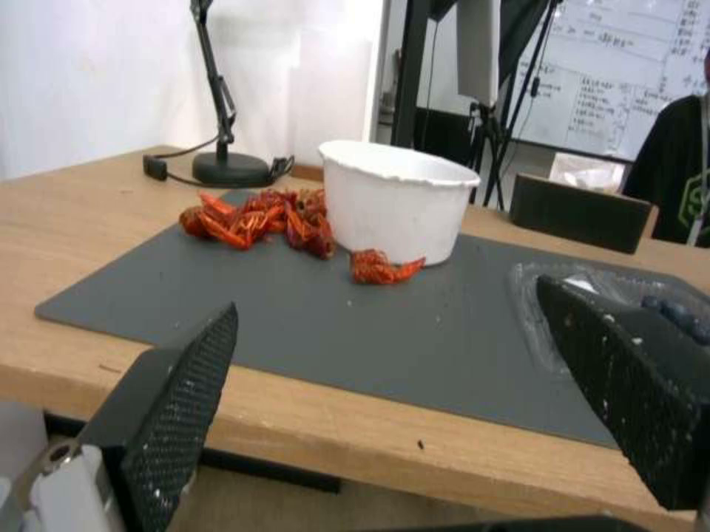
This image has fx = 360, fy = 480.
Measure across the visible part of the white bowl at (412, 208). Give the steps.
Real size ≈ 18.3 cm
Edge pixels: (324, 185), (461, 222)
Apparent size = √((461 − 324)² + (222 − 185)²) = 142 px
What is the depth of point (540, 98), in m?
2.36
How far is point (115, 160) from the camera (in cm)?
69.1
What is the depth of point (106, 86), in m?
0.84
